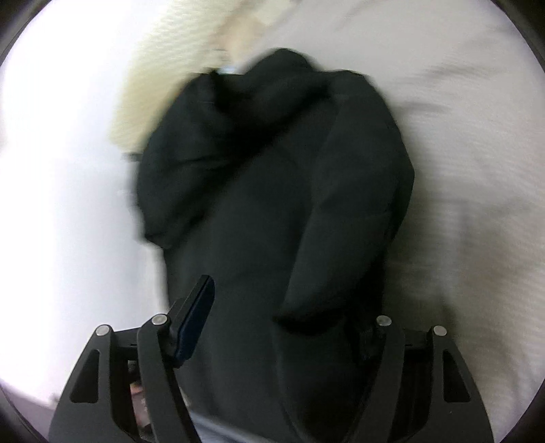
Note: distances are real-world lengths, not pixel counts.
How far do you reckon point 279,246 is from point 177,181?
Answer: 199 mm.
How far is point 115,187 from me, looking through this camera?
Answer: 1511 mm.
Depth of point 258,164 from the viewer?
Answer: 248 mm.
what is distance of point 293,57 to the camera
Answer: 238 mm.
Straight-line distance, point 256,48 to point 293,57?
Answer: 404 mm.
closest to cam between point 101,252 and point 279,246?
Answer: Point 279,246.
